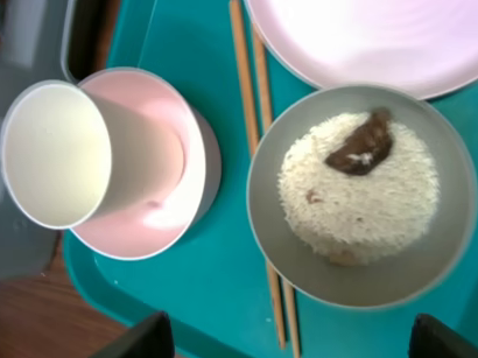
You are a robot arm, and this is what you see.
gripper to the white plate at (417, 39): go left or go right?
right
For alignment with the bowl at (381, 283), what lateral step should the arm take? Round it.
right 5 centimeters
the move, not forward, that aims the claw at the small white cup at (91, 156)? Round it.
left 11 centimeters, then up 1 centimeter
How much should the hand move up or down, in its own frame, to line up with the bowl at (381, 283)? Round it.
down 7 centimeters
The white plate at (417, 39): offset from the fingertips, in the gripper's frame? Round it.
right 7 centimeters, then up 6 centimeters, then forward 17 centimeters
